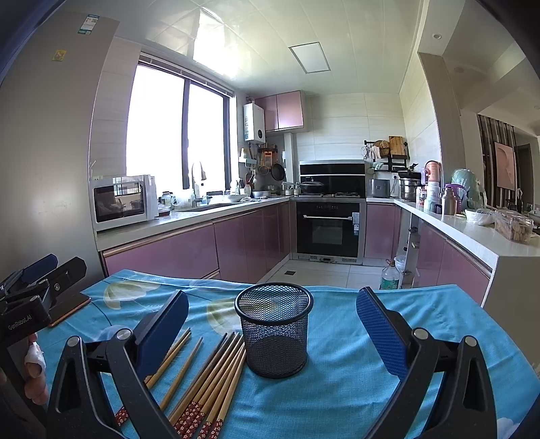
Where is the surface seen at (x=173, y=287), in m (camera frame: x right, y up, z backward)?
(-0.231, -0.129, -0.444)

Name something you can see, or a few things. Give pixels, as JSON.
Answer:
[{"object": "black mesh cup", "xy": [274, 329]}]

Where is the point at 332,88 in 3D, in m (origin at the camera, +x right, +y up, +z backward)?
(0.853, 1.996, -2.258)

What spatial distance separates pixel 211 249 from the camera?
49.65 inches

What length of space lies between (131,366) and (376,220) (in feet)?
7.891

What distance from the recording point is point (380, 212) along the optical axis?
2.068 meters

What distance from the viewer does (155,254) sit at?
2.840 ft

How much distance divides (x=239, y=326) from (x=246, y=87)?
9.437 ft

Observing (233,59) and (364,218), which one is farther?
(364,218)

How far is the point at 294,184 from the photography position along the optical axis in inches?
112.43

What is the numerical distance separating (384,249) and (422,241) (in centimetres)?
120.2

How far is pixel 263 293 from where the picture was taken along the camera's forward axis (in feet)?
0.846

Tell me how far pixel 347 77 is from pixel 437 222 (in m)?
2.207

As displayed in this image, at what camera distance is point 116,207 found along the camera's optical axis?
2.661 feet

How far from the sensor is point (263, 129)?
8.744ft

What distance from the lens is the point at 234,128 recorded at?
2371mm

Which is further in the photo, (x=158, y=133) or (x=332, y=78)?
(x=332, y=78)

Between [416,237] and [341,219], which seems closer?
[416,237]
